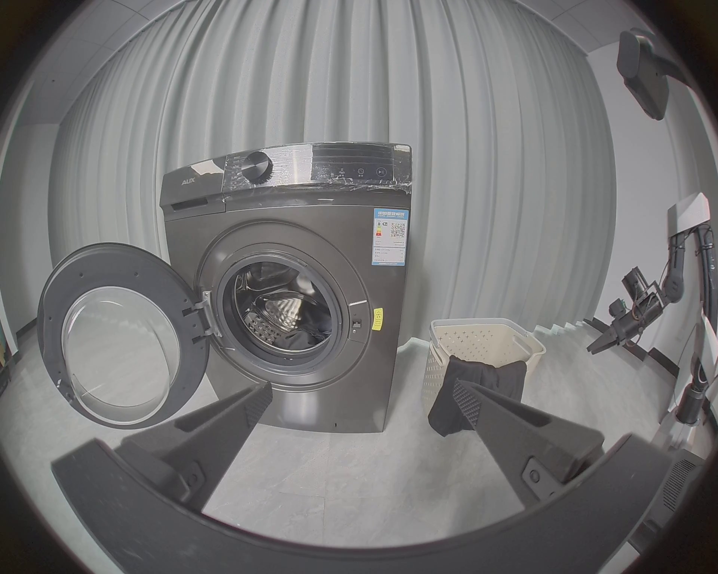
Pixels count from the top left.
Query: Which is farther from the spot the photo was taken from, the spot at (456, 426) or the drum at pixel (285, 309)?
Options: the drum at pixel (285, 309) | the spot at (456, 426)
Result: the drum at pixel (285, 309)
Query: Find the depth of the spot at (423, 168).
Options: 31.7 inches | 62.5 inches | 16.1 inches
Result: 31.7 inches
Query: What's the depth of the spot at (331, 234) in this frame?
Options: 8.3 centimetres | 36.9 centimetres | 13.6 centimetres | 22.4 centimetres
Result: 36.9 centimetres
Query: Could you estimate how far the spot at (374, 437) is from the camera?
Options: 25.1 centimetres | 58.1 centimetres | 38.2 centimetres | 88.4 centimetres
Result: 58.1 centimetres
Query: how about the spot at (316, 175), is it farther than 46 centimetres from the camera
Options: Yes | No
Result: No
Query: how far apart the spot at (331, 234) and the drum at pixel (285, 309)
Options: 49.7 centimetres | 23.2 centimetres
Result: 49.7 centimetres
